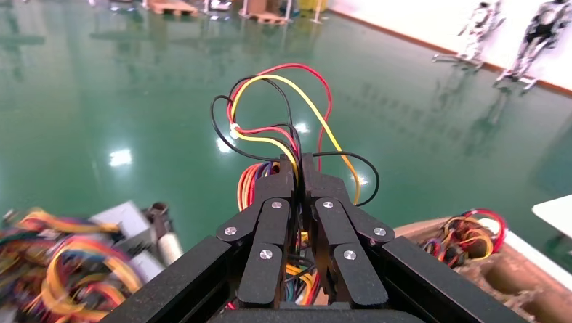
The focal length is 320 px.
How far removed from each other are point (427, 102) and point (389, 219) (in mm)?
2543

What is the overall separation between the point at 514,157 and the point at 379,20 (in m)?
5.432

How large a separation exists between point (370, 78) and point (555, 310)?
4280 millimetres

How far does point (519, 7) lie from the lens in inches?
220.62

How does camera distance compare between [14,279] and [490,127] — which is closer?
[14,279]

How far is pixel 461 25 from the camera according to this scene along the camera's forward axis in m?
6.302

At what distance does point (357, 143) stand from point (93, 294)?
9.051 ft

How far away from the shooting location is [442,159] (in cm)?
291.7

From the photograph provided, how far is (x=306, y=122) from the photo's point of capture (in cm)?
313.1

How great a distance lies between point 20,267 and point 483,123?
14.617ft

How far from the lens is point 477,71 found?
5895 millimetres

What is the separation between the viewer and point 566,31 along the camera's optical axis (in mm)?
5059

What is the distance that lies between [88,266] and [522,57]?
269.16 inches

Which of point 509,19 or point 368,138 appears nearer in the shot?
point 368,138

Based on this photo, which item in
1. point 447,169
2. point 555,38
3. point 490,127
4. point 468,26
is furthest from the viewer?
point 468,26

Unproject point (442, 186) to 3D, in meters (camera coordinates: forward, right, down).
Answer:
(2.546, 1.248, 0.204)

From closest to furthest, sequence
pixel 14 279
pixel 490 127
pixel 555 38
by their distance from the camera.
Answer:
pixel 14 279, pixel 490 127, pixel 555 38

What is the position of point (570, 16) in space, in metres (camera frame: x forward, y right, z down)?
(4.987, 4.406, -2.257)

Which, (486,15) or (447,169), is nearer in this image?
(447,169)

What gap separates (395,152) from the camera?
2861 mm

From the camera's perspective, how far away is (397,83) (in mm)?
4539

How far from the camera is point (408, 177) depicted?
2.558 m

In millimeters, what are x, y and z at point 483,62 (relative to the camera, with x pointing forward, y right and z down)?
(6222, 3861, -1948)
